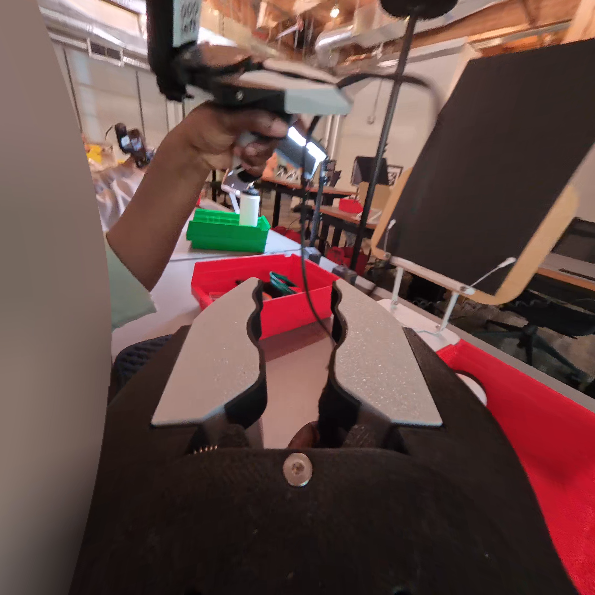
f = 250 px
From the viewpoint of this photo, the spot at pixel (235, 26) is 387cm away.
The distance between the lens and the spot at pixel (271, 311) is 48cm.
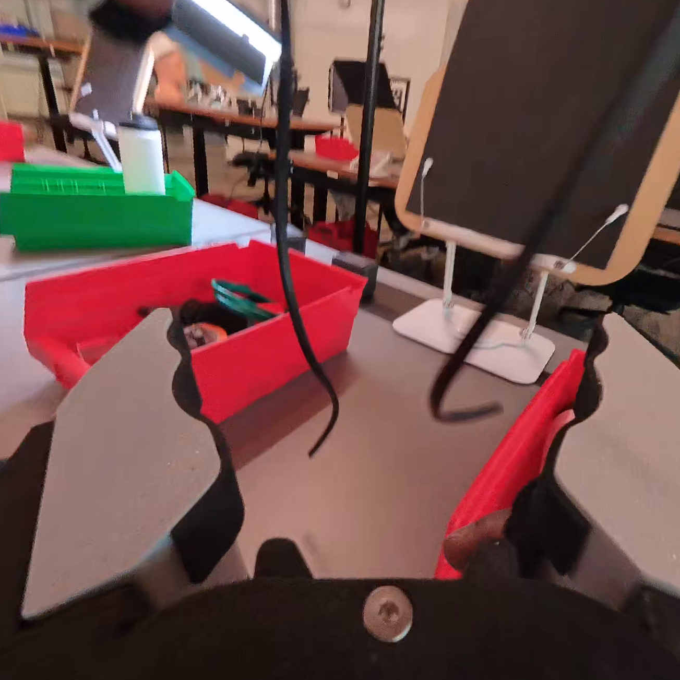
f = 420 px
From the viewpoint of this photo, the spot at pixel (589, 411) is 8cm away.
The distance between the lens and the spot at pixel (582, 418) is 9cm.
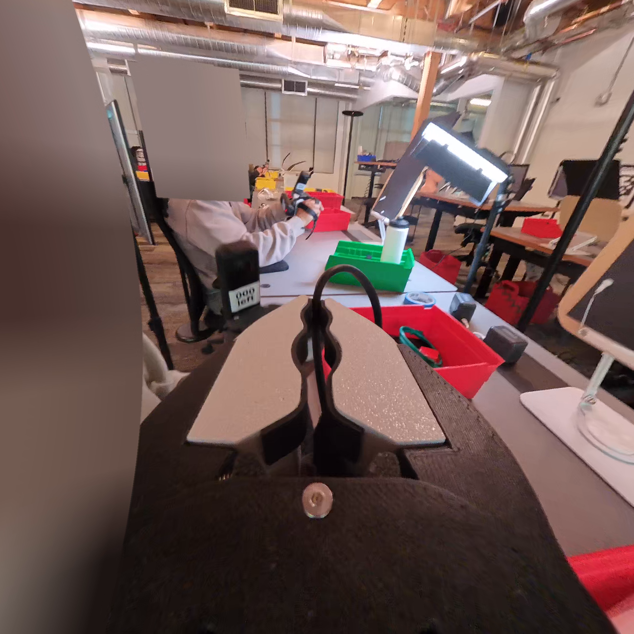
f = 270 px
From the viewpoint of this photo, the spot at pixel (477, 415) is 7cm away.
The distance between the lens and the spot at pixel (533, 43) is 366cm.
